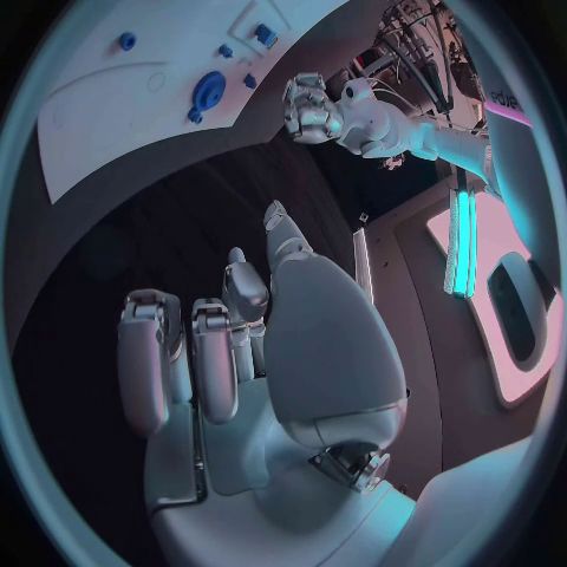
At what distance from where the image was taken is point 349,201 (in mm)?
2704

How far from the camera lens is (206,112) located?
0.707ft

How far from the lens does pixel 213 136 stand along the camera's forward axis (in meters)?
0.310

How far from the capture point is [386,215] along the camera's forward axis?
251.1cm

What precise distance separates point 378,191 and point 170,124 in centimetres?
320.1

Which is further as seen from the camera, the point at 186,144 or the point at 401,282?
the point at 401,282

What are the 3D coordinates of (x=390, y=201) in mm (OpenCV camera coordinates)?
(2082, -1222, 2397)

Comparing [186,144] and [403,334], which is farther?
[403,334]

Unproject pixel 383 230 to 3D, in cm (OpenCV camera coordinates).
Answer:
(182.9, -73.2, 238.1)

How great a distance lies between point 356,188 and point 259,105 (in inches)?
110.58

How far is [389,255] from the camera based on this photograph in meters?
2.016

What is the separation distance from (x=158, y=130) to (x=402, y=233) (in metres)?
2.870

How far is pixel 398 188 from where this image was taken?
2200 millimetres

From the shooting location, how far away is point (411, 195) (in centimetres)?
215.4

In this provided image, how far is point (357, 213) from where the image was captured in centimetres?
278.0

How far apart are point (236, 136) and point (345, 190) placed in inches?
109.09
